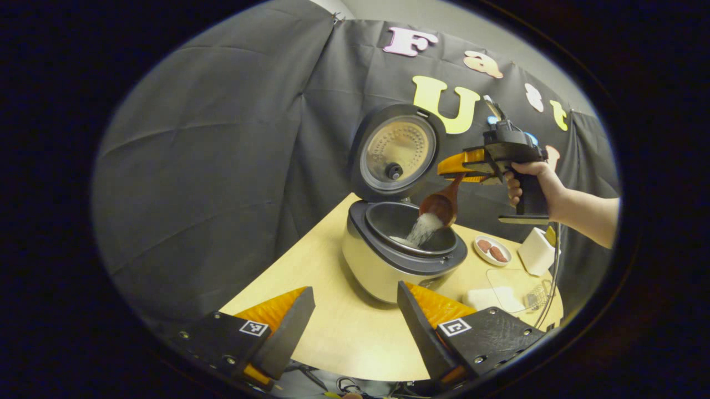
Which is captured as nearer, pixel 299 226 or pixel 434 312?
pixel 434 312

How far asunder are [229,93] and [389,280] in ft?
2.659

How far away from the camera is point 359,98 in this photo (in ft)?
2.332

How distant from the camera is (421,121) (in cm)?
33.6

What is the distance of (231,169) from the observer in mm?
555

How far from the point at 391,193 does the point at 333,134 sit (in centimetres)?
54.1

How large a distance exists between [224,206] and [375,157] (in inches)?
24.18

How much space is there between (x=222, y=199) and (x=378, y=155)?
609 millimetres

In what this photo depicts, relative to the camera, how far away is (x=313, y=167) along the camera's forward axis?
0.875 metres

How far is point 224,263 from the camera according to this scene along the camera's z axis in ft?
1.979

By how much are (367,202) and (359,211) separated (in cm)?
5.5

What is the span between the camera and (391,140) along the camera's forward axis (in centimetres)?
36.4

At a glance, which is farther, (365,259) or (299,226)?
(299,226)

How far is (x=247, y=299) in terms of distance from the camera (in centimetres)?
24.2

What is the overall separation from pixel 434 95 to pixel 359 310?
0.967m

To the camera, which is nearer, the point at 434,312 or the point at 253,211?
the point at 434,312

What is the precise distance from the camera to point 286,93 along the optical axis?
2.019ft

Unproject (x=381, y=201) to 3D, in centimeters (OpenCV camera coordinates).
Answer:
(6.3, -0.7, 42.9)

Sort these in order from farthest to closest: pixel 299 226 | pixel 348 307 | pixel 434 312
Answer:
pixel 299 226
pixel 348 307
pixel 434 312

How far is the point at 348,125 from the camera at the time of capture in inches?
30.50

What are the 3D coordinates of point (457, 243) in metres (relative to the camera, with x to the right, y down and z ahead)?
(0.213, 0.093, 0.319)

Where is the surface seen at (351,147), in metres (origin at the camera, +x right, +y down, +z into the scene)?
(-0.009, -0.137, 0.358)

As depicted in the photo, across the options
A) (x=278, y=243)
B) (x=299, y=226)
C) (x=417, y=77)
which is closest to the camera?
(x=417, y=77)
